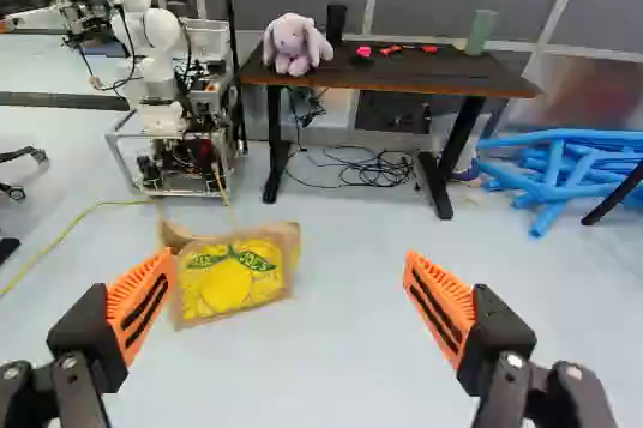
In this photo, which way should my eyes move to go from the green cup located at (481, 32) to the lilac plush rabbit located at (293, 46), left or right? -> Left
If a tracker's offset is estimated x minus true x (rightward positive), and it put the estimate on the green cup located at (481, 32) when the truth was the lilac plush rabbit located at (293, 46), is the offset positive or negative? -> Positive
